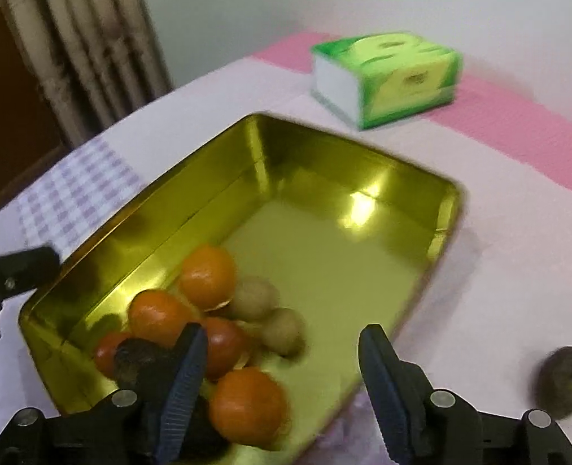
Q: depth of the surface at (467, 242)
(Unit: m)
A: Roughly 0.218 meters.
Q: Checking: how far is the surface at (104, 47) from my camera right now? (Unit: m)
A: Roughly 0.856 meters.
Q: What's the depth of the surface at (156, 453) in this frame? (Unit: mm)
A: Roughly 61 millimeters.
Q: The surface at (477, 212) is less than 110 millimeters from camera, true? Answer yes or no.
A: No.
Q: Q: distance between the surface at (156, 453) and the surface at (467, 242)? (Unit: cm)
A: Roughly 22.4 centimeters.
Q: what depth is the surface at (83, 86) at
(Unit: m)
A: Roughly 0.863 meters.
